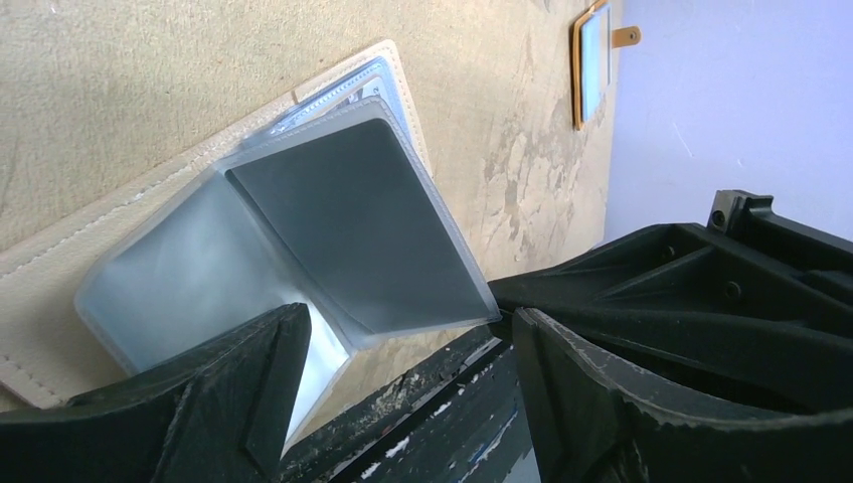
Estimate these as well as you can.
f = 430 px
- range to the cream card holder at pixel [61, 303] from gripper tips: 9.3 cm.
- the paler card at pixel [353, 90] left-right relation to gripper: Left.
- gripper advance to level with the paler card at pixel [353, 90]: 7.7 cm.
- end effector to the dark card at pixel [343, 215] axial: 1.2 cm.
- left/right shift for the dark card at pixel [343, 215]: 1.9 cm left.
